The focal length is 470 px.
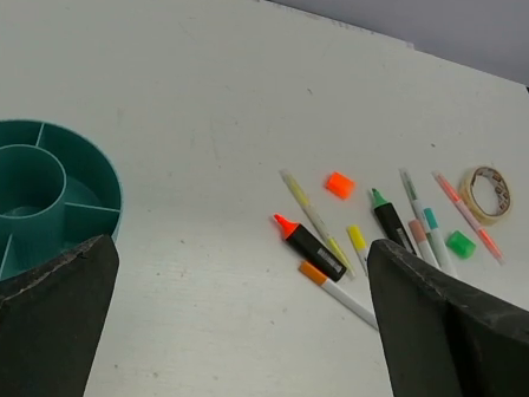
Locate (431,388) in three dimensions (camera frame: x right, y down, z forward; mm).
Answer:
(35, 40, 97)

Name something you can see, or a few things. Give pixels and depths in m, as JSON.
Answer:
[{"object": "orange cap", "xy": [339, 185], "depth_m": 0.578}]

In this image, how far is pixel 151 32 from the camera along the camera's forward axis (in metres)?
0.614

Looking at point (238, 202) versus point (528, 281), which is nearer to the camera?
point (238, 202)

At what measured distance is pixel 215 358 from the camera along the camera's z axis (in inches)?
16.97

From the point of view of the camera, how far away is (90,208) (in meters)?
0.360

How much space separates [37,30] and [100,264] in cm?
51.8

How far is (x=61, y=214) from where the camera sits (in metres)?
0.349

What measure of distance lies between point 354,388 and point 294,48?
0.483m

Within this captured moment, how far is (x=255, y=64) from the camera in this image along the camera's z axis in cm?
65.4

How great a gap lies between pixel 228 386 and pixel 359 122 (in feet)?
1.345

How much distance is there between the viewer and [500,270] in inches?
24.33

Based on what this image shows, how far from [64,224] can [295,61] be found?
1.439 ft

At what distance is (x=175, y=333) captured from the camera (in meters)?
0.429

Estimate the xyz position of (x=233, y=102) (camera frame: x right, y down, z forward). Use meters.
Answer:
(-0.041, -0.125, 0.601)

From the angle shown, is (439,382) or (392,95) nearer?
(439,382)

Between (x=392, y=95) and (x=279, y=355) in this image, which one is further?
(x=392, y=95)

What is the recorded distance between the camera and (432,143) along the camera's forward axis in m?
0.702
